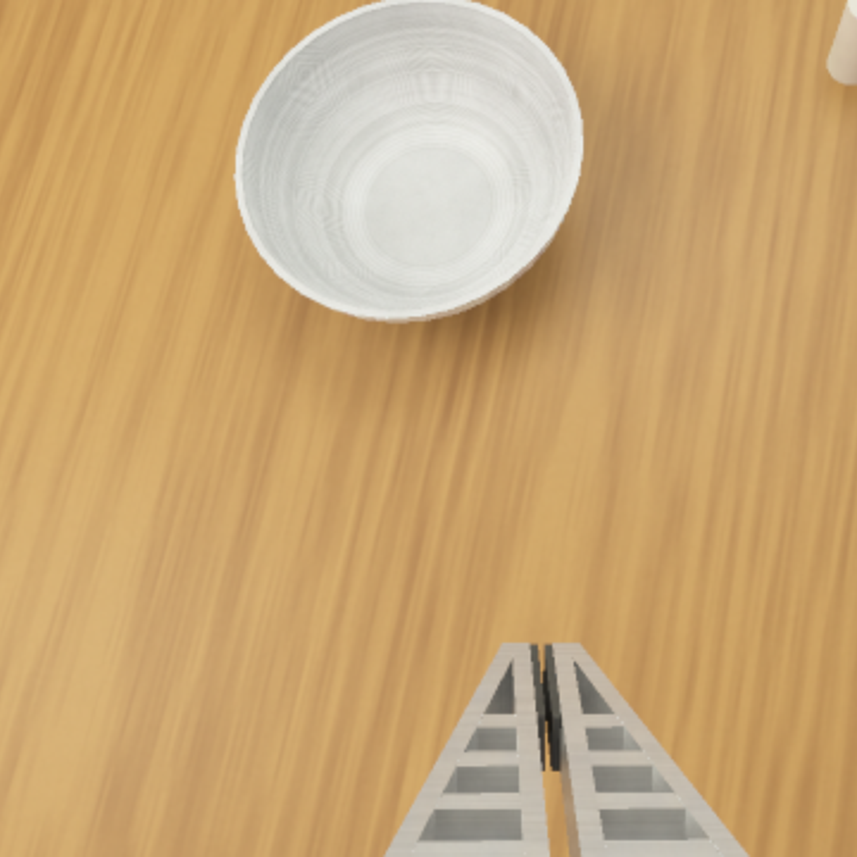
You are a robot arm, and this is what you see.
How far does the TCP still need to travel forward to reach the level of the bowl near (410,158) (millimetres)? 333 mm
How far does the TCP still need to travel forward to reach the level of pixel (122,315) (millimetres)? 315 mm
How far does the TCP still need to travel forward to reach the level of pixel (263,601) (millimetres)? 229 mm
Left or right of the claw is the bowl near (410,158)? left
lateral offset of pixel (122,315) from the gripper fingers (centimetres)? left: 18.6 cm
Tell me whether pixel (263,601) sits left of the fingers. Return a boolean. true
